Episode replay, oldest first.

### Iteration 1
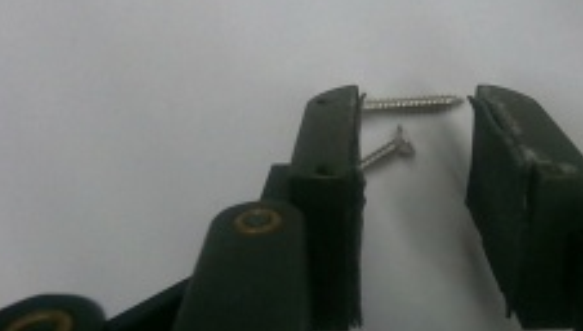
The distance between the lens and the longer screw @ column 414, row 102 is 118 millimeters.
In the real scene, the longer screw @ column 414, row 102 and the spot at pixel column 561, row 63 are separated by 33 millimeters, point to point.
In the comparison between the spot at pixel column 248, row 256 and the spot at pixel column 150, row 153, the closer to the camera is the spot at pixel column 248, row 256.

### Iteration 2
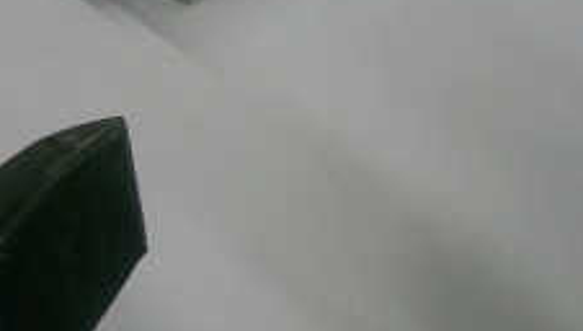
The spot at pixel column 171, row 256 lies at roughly 164 millimeters from the camera.
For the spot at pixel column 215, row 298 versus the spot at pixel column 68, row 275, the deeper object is the spot at pixel column 215, row 298.
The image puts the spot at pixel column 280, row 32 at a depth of 192 millimeters.
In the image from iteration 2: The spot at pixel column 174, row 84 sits 190 millimeters from the camera.
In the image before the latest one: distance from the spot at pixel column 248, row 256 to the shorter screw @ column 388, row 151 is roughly 59 millimeters
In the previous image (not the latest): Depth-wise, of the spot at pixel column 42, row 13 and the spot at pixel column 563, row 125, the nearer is the spot at pixel column 563, row 125.
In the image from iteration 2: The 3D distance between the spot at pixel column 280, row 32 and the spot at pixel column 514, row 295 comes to 113 millimeters.
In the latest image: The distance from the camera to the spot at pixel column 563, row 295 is 139 millimeters.
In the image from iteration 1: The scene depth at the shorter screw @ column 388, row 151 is 119 millimeters.
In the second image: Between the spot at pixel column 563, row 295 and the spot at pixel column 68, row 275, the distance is 118 millimeters.
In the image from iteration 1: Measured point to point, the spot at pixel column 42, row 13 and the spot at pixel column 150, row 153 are 46 millimeters apart.
